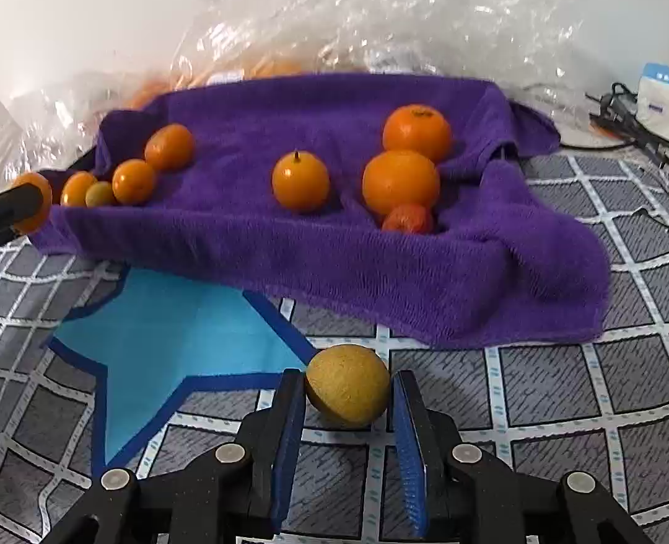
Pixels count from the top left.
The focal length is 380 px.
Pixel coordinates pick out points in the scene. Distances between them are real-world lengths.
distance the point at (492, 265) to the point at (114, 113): 35 centimetres
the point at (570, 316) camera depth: 13 centimetres
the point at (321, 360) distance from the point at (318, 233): 5 centimetres
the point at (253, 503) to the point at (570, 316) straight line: 13 centimetres
